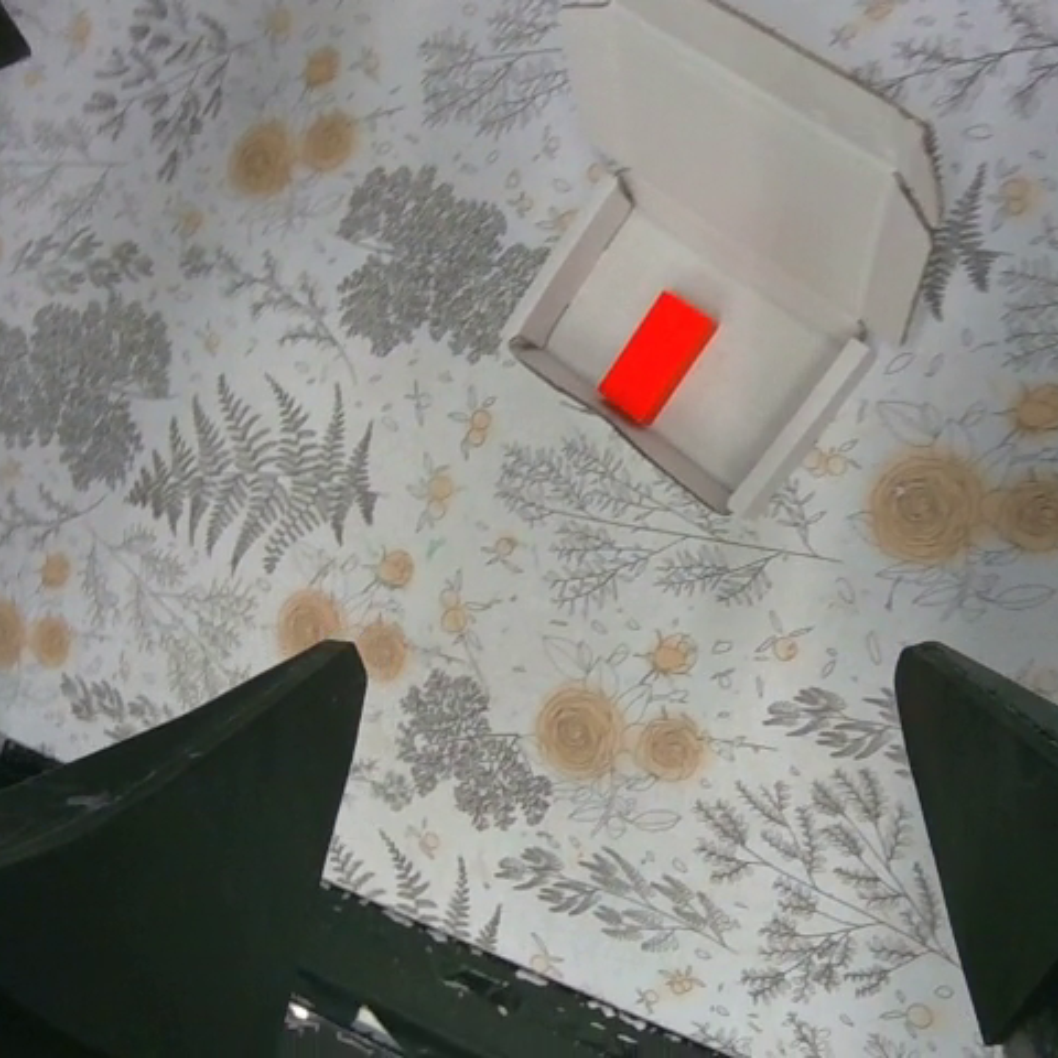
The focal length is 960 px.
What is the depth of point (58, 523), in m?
0.523
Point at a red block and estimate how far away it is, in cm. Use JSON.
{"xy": [660, 353], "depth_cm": 38.8}
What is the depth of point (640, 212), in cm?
40.7
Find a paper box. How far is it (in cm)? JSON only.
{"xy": [763, 210], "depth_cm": 33.7}
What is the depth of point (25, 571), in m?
0.531
